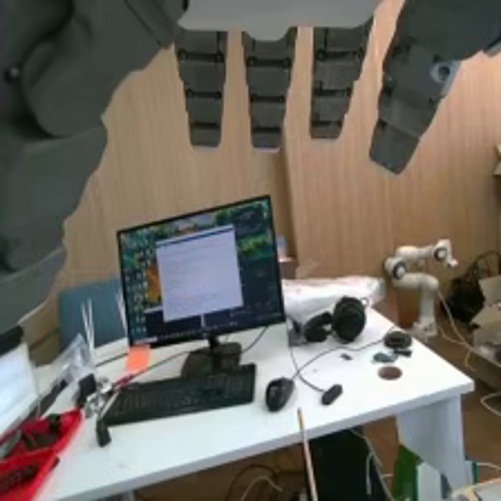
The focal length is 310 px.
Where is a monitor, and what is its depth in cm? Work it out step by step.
Pixel: (211, 273)
Edge pixels: (123, 291), (278, 272)
Size in pixels = √((278 − 123)² + (291 − 272)²) = 156 px
Physical size ≈ 54.3 cm
Distance from the camera = focal length × physical size ÷ size in pixels = 310 × 54.3 ÷ 156 = 107.9 cm
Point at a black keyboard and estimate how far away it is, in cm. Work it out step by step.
Pixel: (137, 403)
Edge pixels: (112, 406), (254, 383)
Size in pixels = √((254 − 112)² + (406 − 383)²) = 144 px
Physical size ≈ 42.9 cm
Distance from the camera = focal length × physical size ÷ size in pixels = 310 × 42.9 ÷ 144 = 92.4 cm
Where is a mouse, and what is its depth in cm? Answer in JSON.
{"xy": [278, 392], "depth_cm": 78.0}
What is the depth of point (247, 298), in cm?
103.0
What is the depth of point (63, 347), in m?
2.40
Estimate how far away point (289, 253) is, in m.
2.85
